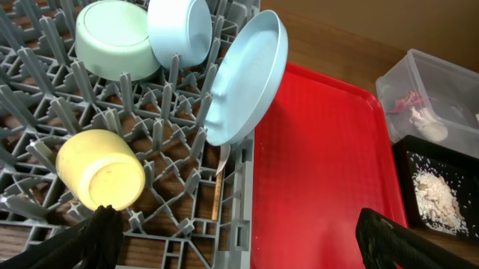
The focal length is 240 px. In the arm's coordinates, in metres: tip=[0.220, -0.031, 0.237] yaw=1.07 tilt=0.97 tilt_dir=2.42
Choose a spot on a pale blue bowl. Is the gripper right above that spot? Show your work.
Pale blue bowl: pixel (179, 30)
Where the gripper would land: (179, 247)
Gap right in the image ≈ -0.039 m
Gap up in the image ≈ 0.253 m
Image right, in the arm's axes = (cos(yaw), sin(yaw)) = (cos(1.07), sin(1.07)) = (0.480, 0.877)
Image up, in the arm's axes = (-sin(yaw), cos(yaw)) = (-0.877, 0.480)
Move = gap right × image right + gap up × image up = -0.039 × (0.480, 0.877) + 0.253 × (-0.877, 0.480) = (-0.241, 0.087) m
New position = tip + move = (0.220, -0.031) + (-0.241, 0.087) = (-0.021, 0.056) m
Length of the move = √((-0.241)² + 0.087²) = 0.256 m
Lined up (within 0.02 m)? 0.256 ≥ 0.02, so no
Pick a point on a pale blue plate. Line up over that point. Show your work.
Pale blue plate: pixel (248, 74)
Where the gripper would land: (179, 247)
Gap right in the image ≈ 0.062 m
Gap up in the image ≈ 0.226 m
Image right, in the arm's axes = (cos(yaw), sin(yaw)) = (cos(1.07), sin(1.07)) = (0.480, 0.877)
Image up, in the arm's axes = (-sin(yaw), cos(yaw)) = (-0.877, 0.480)
Move = gap right × image right + gap up × image up = 0.062 × (0.480, 0.877) + 0.226 × (-0.877, 0.480) = (-0.168, 0.163) m
New position = tip + move = (0.220, -0.031) + (-0.168, 0.163) = (0.052, 0.132) m
Length of the move = √((-0.168)² + 0.163²) = 0.234 m
Lined up already (within 0.02 m)? 0.234 ≥ 0.02, so no
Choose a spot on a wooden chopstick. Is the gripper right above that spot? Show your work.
Wooden chopstick: pixel (216, 198)
Where the gripper would land: (179, 247)
Gap right in the image ≈ 0.043 m
Gap up in the image ≈ 0.063 m
Image right, in the arm's axes = (cos(yaw), sin(yaw)) = (cos(1.07), sin(1.07)) = (0.480, 0.877)
Image up, in the arm's axes = (-sin(yaw), cos(yaw)) = (-0.877, 0.480)
Move = gap right × image right + gap up × image up = 0.043 × (0.480, 0.877) + 0.063 × (-0.877, 0.480) = (-0.035, 0.068) m
New position = tip + move = (0.220, -0.031) + (-0.035, 0.068) = (0.185, 0.037) m
Length of the move = √((-0.035)² + 0.068²) = 0.076 m
Lined up (within 0.02 m)? 0.076 ≥ 0.02, so no
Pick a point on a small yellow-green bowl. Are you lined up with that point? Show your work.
Small yellow-green bowl: pixel (101, 168)
Where the gripper would land: (179, 247)
Gap right in the image ≈ -0.084 m
Gap up in the image ≈ 0.057 m
Image right, in the arm's axes = (cos(yaw), sin(yaw)) = (cos(1.07), sin(1.07)) = (0.480, 0.877)
Image up, in the arm's axes = (-sin(yaw), cos(yaw)) = (-0.877, 0.480)
Move = gap right × image right + gap up × image up = -0.084 × (0.480, 0.877) + 0.057 × (-0.877, 0.480) = (-0.090, -0.046) m
New position = tip + move = (0.220, -0.031) + (-0.090, -0.046) = (0.130, -0.077) m
Length of the move = √((-0.090)² + (-0.046)²) = 0.101 m
Lined up (within 0.02 m)? 0.101 ≥ 0.02, so no
